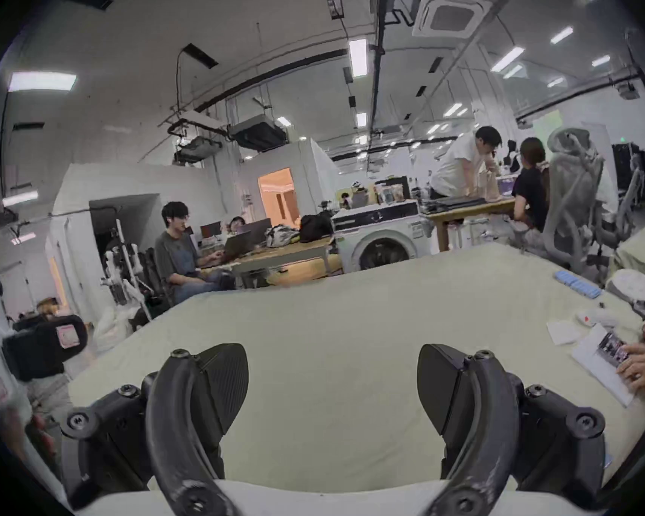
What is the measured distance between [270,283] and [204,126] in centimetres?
452.2

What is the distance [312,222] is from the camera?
1373 mm

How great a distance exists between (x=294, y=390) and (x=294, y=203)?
640.6 cm

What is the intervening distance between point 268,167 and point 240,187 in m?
1.058

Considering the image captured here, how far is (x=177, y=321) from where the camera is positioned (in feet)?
3.068

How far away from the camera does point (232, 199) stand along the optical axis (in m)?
5.903

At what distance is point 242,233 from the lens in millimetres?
1446

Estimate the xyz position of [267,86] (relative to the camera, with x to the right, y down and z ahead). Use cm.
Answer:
(-175.8, -520.0, 503.5)

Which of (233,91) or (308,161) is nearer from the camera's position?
(233,91)

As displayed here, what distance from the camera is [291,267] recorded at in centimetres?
210.7

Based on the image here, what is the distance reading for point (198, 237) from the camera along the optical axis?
16.418 feet

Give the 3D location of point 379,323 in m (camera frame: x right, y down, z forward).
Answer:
(0.168, 0.196, 0.603)

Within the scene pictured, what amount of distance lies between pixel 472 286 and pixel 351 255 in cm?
88.2

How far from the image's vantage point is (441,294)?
652 mm

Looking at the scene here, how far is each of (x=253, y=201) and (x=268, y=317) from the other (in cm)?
621.0

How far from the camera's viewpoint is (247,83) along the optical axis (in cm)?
297.7

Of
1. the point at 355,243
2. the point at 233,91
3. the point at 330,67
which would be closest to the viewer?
the point at 355,243

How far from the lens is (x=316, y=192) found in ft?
20.202

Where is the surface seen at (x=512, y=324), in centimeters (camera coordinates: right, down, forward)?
(46.7, 17.2, 37.5)

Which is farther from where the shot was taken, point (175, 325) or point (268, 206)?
point (268, 206)

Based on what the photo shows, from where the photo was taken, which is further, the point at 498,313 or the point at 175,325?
the point at 175,325

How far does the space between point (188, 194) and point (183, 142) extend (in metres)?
1.443

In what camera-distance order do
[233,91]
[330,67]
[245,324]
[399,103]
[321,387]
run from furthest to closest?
[399,103] > [330,67] > [233,91] > [245,324] > [321,387]
